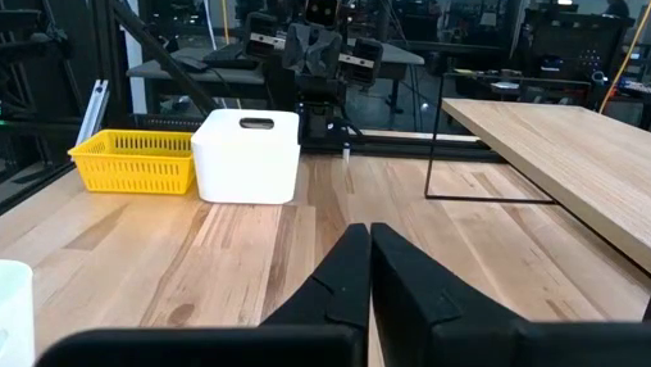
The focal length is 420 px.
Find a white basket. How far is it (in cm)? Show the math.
Pixel: (245, 153)
Edges: (194, 156), (297, 156)
Apparent size = 297 - 194 = 103 px
Physical size: about 12.8 cm
Distance = focal length * physical size / apparent size = 420 * 12.8 / 103 = 52.2 cm
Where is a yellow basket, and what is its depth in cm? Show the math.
Pixel: (128, 161)
Edges: (74, 160), (192, 163)
Apparent size = sqrt((192 - 74)^2 + (163 - 160)^2) = 118 px
Physical size: about 15.0 cm
Distance = focal length * physical size / apparent size = 420 * 15.0 / 118 = 53.4 cm
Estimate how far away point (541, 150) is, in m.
0.362
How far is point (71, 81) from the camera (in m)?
2.818
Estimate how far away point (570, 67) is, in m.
2.204
